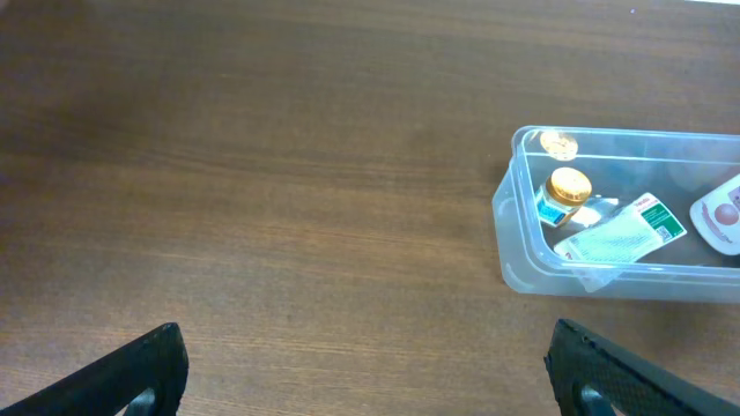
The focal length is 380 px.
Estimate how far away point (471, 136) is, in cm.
45.2
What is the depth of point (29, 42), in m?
0.49
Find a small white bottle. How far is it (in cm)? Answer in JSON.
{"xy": [715, 209], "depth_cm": 37.1}
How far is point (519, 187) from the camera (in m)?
0.30
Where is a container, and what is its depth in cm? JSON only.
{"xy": [674, 165], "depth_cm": 36.1}
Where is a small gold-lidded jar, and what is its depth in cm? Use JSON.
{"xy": [563, 192], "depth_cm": 35.5}
